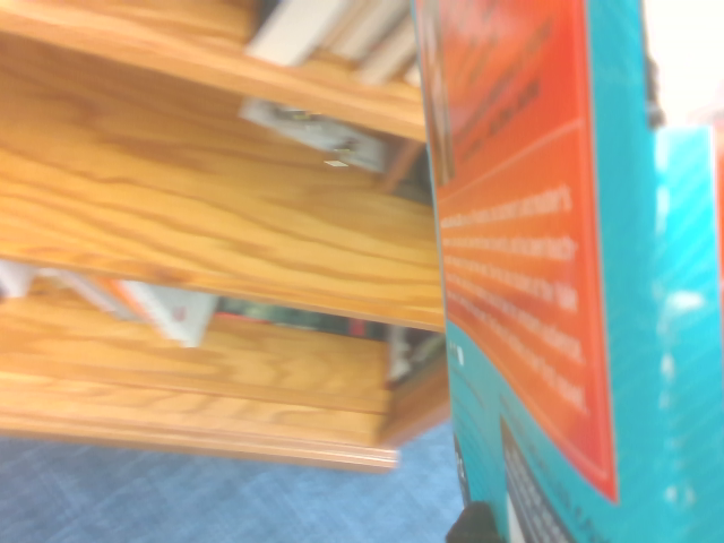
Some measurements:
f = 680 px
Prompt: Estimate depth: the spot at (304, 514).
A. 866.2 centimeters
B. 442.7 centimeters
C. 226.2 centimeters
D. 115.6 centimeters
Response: D.

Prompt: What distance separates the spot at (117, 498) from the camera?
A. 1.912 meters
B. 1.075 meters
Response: B.

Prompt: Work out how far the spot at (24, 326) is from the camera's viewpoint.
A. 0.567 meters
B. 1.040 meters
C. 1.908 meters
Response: B.

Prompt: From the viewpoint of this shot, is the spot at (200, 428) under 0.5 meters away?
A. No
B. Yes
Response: A.

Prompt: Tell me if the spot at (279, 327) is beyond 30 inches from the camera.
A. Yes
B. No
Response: A.

